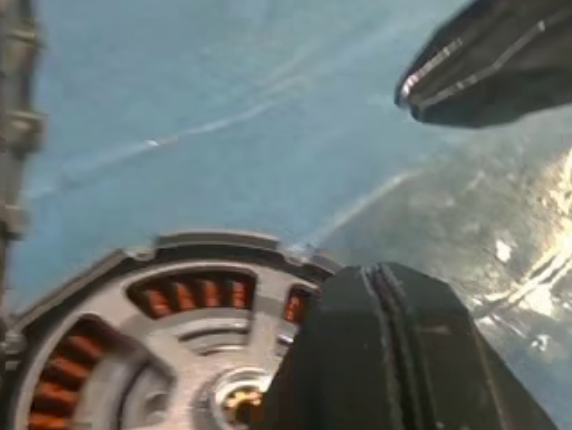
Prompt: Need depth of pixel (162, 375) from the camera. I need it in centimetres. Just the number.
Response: 13.7

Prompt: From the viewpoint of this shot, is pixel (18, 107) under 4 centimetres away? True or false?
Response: False

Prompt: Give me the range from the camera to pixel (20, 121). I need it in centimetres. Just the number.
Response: 10.3

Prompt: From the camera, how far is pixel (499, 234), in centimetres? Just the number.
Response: 24.7

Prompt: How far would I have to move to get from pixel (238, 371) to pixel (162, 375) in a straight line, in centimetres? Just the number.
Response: 1.5

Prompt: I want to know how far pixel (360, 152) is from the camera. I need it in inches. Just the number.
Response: 10.4

